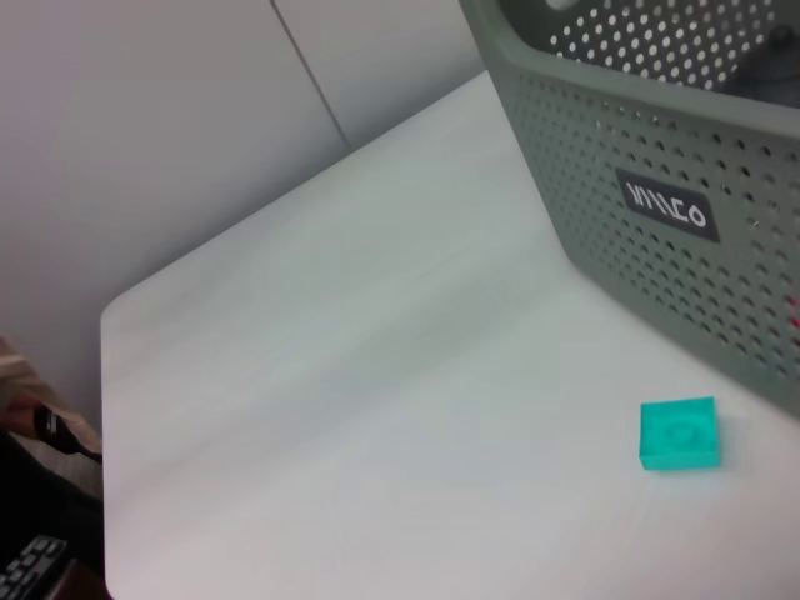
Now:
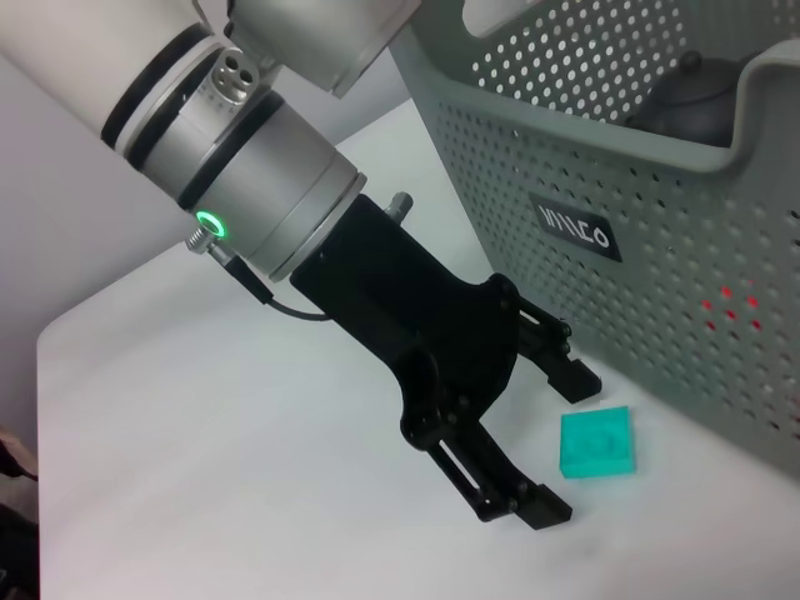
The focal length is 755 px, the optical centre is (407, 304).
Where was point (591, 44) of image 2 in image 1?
[674, 18]
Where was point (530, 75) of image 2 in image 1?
[610, 49]
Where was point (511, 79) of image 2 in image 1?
[590, 53]
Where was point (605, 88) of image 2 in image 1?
[688, 64]
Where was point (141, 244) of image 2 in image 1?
[204, 223]
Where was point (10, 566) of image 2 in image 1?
[71, 539]
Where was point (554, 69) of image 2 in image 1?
[635, 43]
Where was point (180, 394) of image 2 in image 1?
[243, 371]
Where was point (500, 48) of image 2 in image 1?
[580, 20]
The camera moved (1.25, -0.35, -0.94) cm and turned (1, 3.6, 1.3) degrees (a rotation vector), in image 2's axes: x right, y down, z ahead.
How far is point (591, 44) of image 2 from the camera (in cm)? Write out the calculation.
Same point in image 1: (674, 18)
Lens distortion: small
Without the rotation = (674, 18) rotated by (-1, -3.6, -1.3) degrees = (614, 33)
Disparity in x = 614 - 591 = 23 px
Pixels from centre = 614 - 407 = 207 px
Depth = (focal length · move right - pixels from centre · move ahead) / disparity = (755 · 1.25 - 207 · (-0.94)) / 23 = (943.75 - (-194.58)) / 23 = 1138.33 / 23 = 49.5 cm
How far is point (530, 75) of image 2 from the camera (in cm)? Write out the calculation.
Same point in image 1: (610, 49)
Lens distortion: small
Without the rotation = (610, 49) rotated by (-1, -3.6, -1.3) degrees = (553, 63)
Disparity in x = 553 - 530 = 23 px
Pixels from centre = 553 - 407 = 146 px
Depth = (focal length · move right - pixels from centre · move ahead) / disparity = (755 · 1.25 - 146 · (-0.94)) / 23 = (943.75 - (-137.24)) / 23 = 1080.99 / 23 = 47.0 cm
